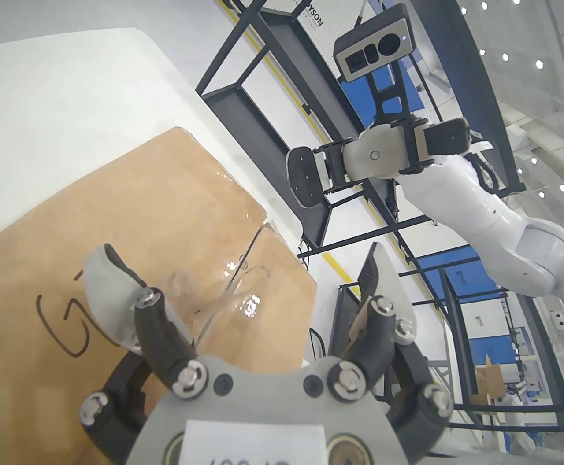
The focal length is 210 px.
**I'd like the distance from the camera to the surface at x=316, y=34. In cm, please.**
~205.1 cm

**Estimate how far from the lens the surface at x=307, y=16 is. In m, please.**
~1.974 m

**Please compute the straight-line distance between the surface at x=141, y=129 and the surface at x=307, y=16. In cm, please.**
~267.4 cm

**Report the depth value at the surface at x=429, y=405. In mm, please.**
~59 mm

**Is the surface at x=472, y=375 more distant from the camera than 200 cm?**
No

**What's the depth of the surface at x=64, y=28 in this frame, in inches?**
~34.1 in

